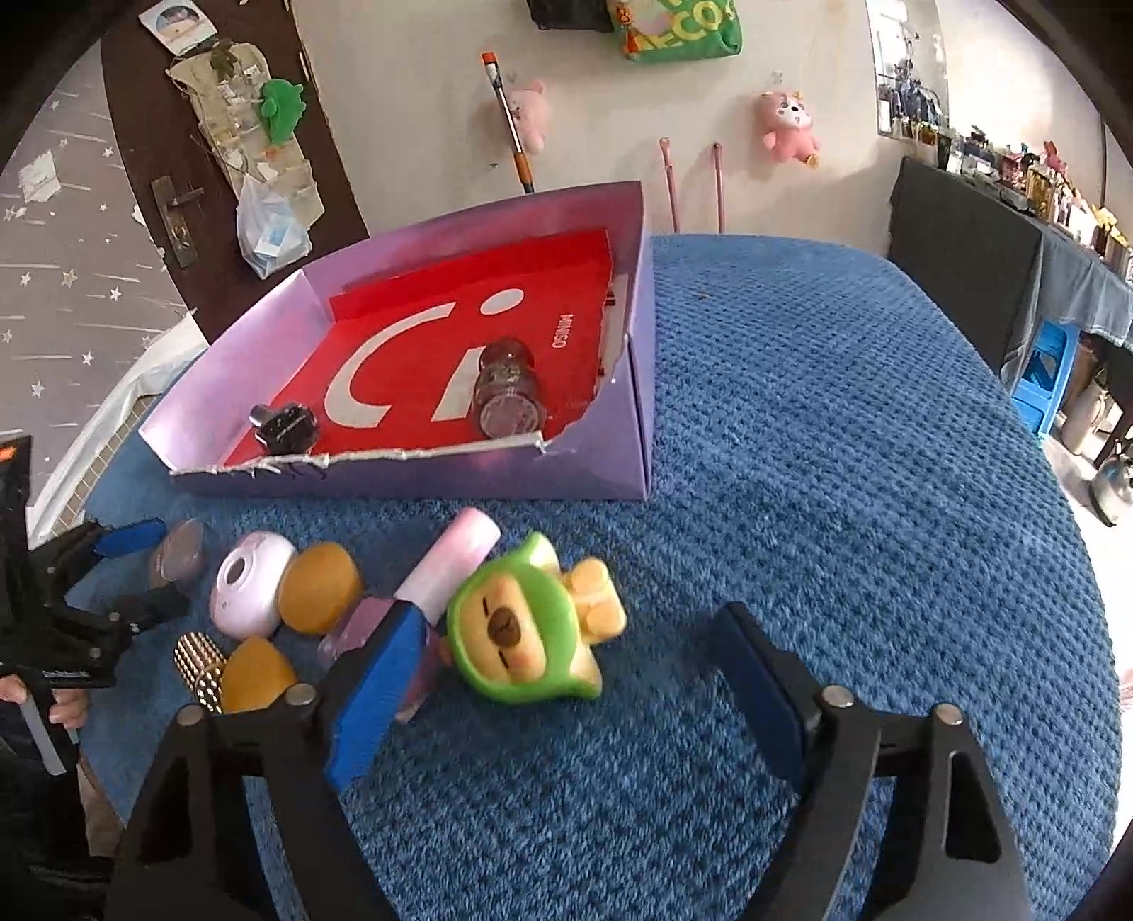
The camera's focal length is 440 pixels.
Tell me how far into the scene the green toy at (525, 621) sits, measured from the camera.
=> 4.0 inches.
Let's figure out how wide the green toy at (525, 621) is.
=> 1.5 inches.
